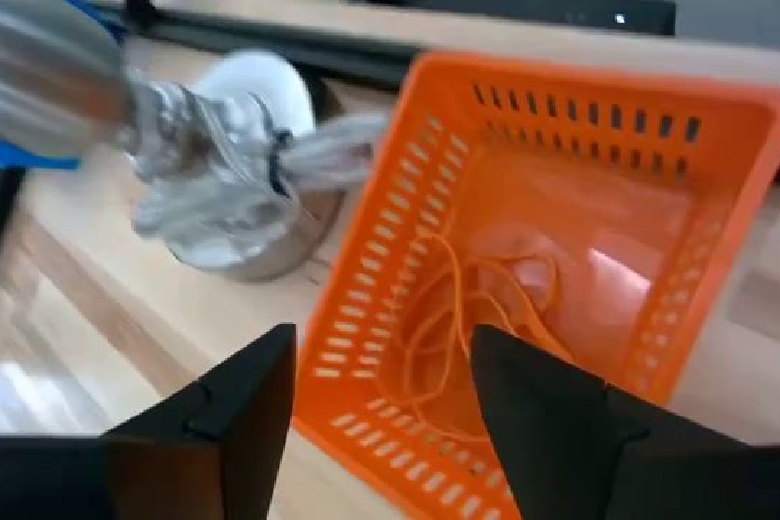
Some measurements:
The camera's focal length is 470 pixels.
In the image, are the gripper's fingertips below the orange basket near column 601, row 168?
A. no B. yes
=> B.
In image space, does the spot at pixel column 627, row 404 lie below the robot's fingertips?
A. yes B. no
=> A.
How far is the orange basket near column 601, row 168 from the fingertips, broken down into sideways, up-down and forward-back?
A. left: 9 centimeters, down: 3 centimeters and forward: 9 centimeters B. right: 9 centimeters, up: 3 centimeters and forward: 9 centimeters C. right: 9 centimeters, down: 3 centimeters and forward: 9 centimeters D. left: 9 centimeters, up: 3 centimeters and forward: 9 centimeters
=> B.
